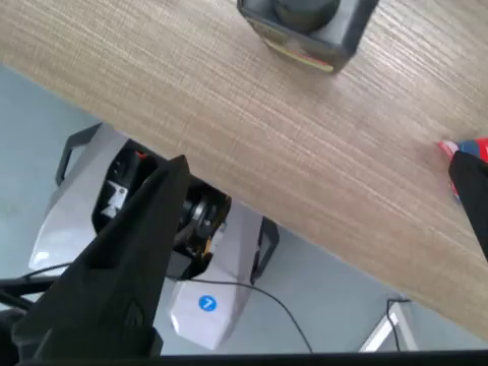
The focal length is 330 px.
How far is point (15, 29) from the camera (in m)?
0.26
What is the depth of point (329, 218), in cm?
28.4
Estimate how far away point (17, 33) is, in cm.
26.4
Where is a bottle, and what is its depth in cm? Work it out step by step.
Position in the image: (303, 24)
Opposite edges: (277, 17), (332, 17)
Size in the image = 332 − 277 = 55 px
Real size ≈ 2.6 cm
Distance = focal length × real size ÷ size in the image = 330 × 2.6 ÷ 55 = 15.6 cm
